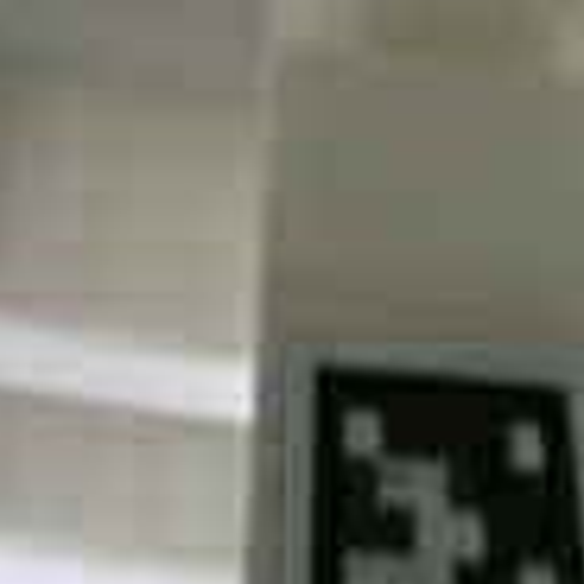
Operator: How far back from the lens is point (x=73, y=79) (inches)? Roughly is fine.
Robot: 5
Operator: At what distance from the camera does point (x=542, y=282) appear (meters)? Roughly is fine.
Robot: 0.08
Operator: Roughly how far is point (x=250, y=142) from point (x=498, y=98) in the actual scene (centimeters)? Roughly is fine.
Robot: 5
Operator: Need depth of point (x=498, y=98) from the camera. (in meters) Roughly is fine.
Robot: 0.09
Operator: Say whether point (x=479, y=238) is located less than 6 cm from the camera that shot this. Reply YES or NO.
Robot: NO
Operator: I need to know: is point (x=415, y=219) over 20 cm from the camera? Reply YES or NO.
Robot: NO
